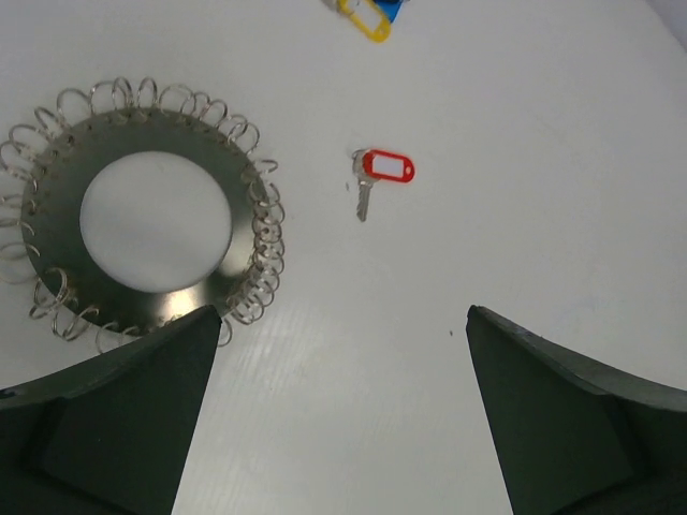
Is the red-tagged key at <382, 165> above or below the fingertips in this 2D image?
In the 2D image, the red-tagged key at <382, 165> is above the fingertips.

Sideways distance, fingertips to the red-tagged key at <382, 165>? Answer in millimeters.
Just about 30 millimeters right.

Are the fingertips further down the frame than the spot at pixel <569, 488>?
No.

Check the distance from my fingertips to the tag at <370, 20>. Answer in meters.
That's about 0.272 meters.

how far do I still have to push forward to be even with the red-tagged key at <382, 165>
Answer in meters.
About 0.188 meters, forward only.

